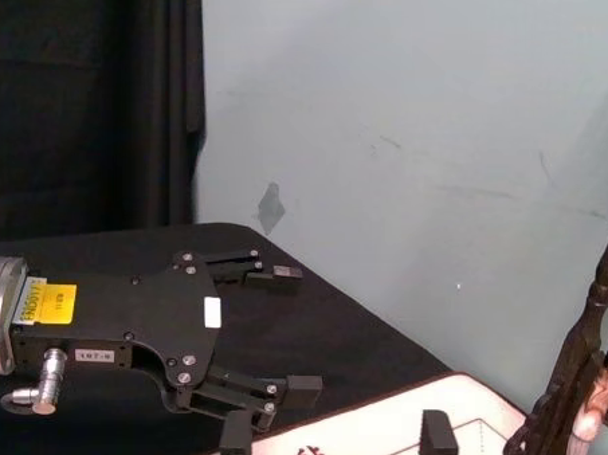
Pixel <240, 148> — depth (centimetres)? That's 80.5 centimetres.
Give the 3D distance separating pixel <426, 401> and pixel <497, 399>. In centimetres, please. Just about 6.7 centimetres.
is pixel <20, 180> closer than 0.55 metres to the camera no
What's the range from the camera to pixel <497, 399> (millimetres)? Close to 445 millimetres.
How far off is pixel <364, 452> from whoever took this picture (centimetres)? The camera is 37.0 centimetres from pixel <364, 452>.
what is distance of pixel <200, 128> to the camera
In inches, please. 35.3 inches.
